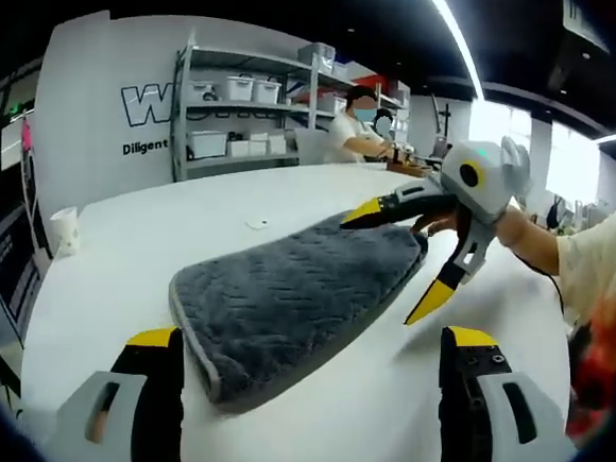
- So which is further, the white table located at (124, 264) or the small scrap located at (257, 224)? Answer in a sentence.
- Of the two, the white table located at (124, 264) and the small scrap located at (257, 224), the farther is the small scrap.
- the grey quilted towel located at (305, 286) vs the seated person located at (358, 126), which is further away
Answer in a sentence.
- Of the grey quilted towel located at (305, 286) and the seated person located at (358, 126), the more remote from the camera is the seated person.
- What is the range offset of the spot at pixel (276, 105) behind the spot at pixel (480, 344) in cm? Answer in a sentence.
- Taking the spot at pixel (480, 344) as the reference, the spot at pixel (276, 105) is farther away by 200.5 cm.
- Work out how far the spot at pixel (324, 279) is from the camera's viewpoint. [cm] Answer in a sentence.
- Relative to the camera, the spot at pixel (324, 279) sits at a depth of 23.9 cm.
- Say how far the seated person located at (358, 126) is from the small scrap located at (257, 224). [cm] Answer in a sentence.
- The seated person located at (358, 126) and the small scrap located at (257, 224) sit about 145.1 cm from each other.
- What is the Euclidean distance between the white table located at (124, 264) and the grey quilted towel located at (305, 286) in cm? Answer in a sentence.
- Measured in 3D, the distance from the white table located at (124, 264) to the grey quilted towel located at (305, 286) is 29.4 cm.
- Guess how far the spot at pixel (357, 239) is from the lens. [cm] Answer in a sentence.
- Looking through the camera, the spot at pixel (357, 239) is about 32.8 cm away.
